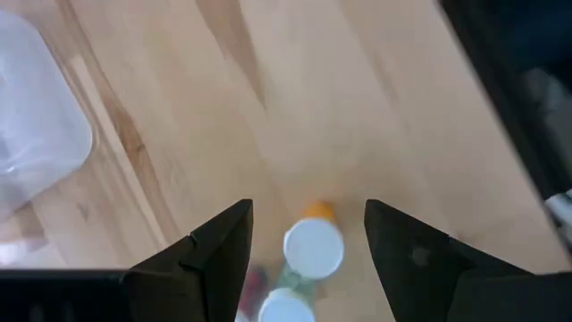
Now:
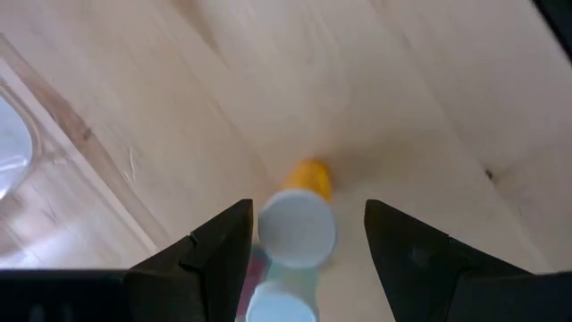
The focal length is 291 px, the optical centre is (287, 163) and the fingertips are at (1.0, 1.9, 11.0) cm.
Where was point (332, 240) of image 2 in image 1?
[339, 260]
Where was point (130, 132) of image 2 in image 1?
[177, 153]
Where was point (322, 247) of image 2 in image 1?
[331, 262]
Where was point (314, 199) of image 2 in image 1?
[325, 225]
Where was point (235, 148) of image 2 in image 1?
[263, 180]
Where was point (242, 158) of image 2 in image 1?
[268, 190]
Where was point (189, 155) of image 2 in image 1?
[223, 180]
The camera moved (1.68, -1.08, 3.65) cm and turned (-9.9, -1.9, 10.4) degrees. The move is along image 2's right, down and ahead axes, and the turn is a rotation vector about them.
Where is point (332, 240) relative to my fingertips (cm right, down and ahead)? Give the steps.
In image 1: (339, 260)
Lens distortion: small
With the camera's turn undone = (339, 260) rotated by (9.9, 1.9, -10.4) degrees = (359, 196)
Disparity in y = 196 - 240 = -44 px
Pixels from centre = 196 - 163 = 33 px
Depth = (focal length · move down - pixels from centre · move ahead) / disparity = (291 · (-1.08) - 33 · 3.65) / (-44) = (-314.28 - 120.45) / (-44) = -434.73 / (-44) = 9.9 cm
Right of the camera = (x - centre x) · depth / focal length = (332 - 287) · 9.9 / 291 = 1.5 cm
Down from the camera = (y - centre y) · depth / focal length = (240 - 163) · 9.9 / 291 = 2.6 cm
From the fingertips = (right, down, depth) - fingertips = (1.5, 2.6, 9.9) - (1.0, 1.9, 11.0) = (0.5, 0.7, -1.1) cm
If I closed now, would that point be between the fingertips? yes
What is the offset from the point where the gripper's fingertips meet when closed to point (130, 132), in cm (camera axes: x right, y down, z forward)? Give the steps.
In image 1: (177, 153)
Lens distortion: small
With the camera's turn undone = (177, 153) rotated by (9.9, 1.9, -10.4) degrees = (182, 122)
Disparity in x = 182 - 130 = 52 px
Pixels from centre = 182 - 287 = -105 px
Depth = (focal length · move right - pixels from centre · move ahead) / disparity = (291 · 1.68 - (-105) · 3.65) / 52 = (488.88 - (-383.25)) / 52 = 872.13 / 52 = 16.8 cm
Right of the camera = (x - centre x) · depth / focal length = (130 - 287) · 16.8 / 291 = -9.1 cm
Down from the camera = (y - centre y) · depth / focal length = (132 - 163) · 16.8 / 291 = -1.8 cm
From the fingertips = (right, down, depth) - fingertips = (-9.1, -1.8, 16.8) - (1.0, 1.9, 11.0) = (-10.1, -3.7, 5.8) cm
If I closed now, would that point be between the fingertips? no
